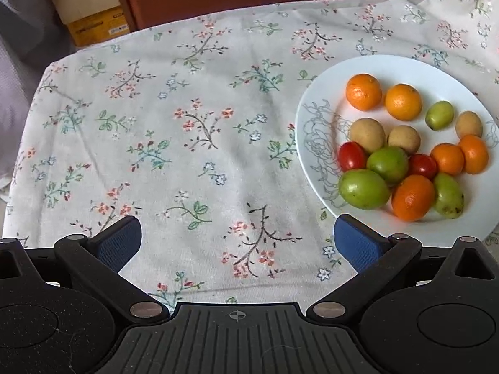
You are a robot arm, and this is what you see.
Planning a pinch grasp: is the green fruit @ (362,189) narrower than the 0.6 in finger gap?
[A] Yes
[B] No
B
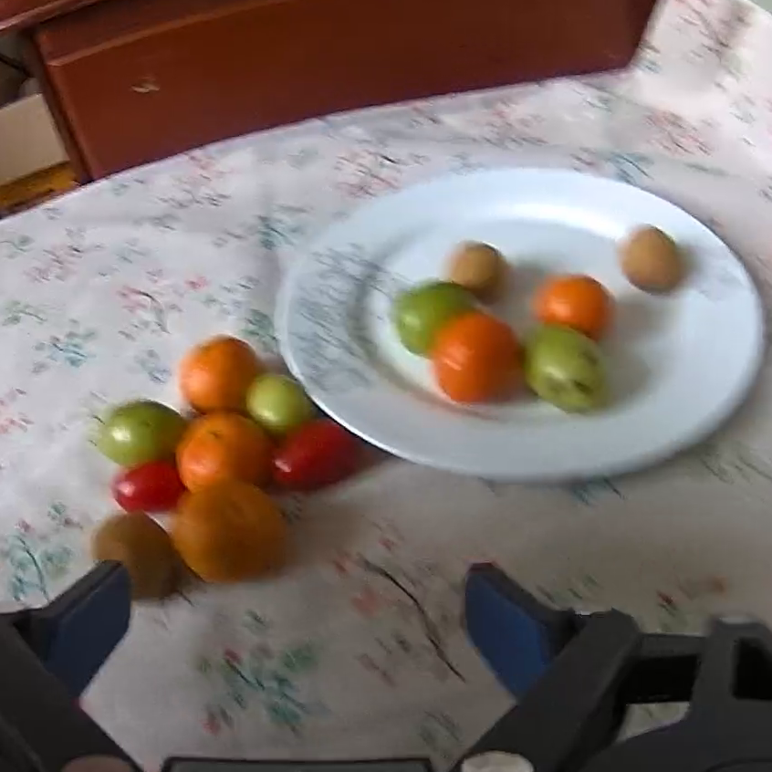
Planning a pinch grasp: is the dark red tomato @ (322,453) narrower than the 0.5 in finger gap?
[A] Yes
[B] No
B
